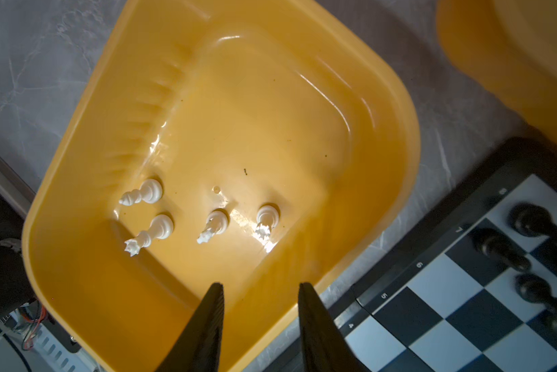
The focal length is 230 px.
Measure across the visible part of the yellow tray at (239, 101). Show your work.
Physical span ≈ 23.9 cm
Edge pixels: (63, 325), (337, 20)
Span in pixels = √((337 − 63)² + (325 − 20)²) = 410 px
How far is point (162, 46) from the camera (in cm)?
14.9
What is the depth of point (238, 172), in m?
0.183
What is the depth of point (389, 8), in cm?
14.8
